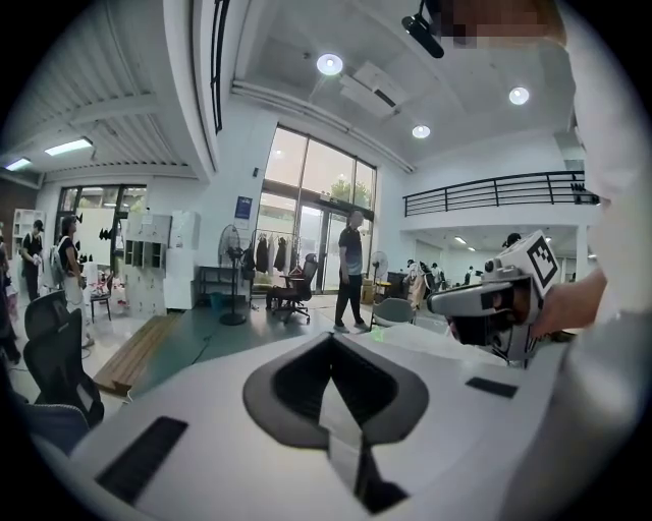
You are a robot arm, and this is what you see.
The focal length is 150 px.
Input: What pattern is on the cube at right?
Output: A black-and-white square marker pattern
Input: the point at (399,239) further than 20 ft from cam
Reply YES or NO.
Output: NO.
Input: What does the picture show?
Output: A wide fisheye view of a large white room with people, chairs and fans, and a hand holding a device on the right.
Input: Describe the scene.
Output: A fisheye view shows a bright, high-ceilinged indoor space with white walls, tall glass doors and a railed balcony. Several people stand around the room, along with office chairs and standing fans. In the foreground is a pale surface with black parts, and on the right a hand holds a device with a marker cube.
